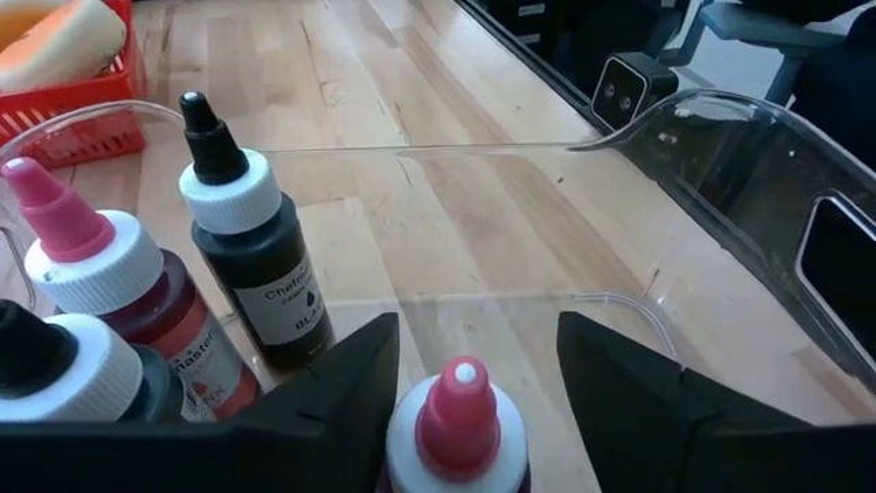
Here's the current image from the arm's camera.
Estimate the distance from the camera to the small bottle seen at (457,430). Give it in centimeters.
approx. 7.2 cm
Tell me the sideways distance I'd have to cover to line up with the small bottle seen at (457,430). Give it in centimeters.
left: 0.7 cm
Work out how far the white cap seen at (92,286) is from the camera's viewpoint. Give it in centimeters.
approx. 9.9 cm
Relative to my fingertips, how far to the side is the white cap seen at (92,286)? Give it in centimeters.
left: 8.9 cm
In the wrist camera image, does the gripper need to move up or down to point straight at the white cap seen at (92,286)?
up
